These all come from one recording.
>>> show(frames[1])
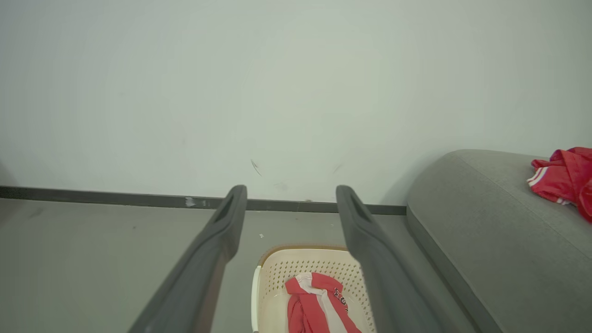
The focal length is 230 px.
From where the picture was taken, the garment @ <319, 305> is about 0.506 metres away.
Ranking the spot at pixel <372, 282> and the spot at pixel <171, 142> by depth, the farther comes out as the spot at pixel <171, 142>.
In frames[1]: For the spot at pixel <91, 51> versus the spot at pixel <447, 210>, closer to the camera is the spot at pixel <91, 51>.
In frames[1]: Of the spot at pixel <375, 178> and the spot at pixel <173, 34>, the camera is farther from the spot at pixel <375, 178>.
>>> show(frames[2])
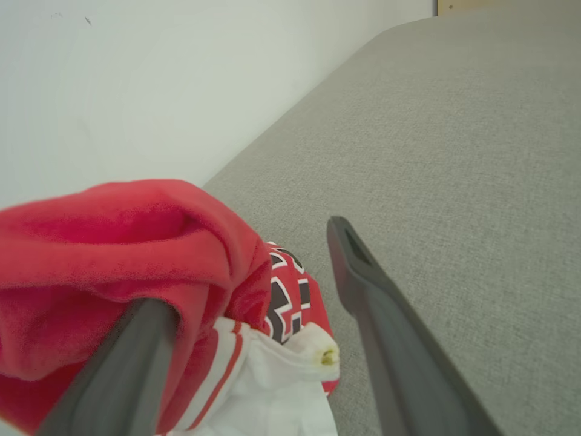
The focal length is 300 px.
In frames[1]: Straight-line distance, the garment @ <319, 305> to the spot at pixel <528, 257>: 0.432 metres.
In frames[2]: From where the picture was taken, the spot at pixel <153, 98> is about 0.391 metres away.
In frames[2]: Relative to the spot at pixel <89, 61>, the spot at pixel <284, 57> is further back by 0.238 metres.
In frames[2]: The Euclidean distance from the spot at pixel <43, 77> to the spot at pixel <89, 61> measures 0.054 metres.
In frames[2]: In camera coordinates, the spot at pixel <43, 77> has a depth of 0.284 metres.
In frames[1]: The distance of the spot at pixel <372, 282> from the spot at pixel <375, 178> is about 0.754 metres.
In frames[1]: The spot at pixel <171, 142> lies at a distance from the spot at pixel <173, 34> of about 0.275 metres.
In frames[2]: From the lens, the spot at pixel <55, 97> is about 0.299 metres away.
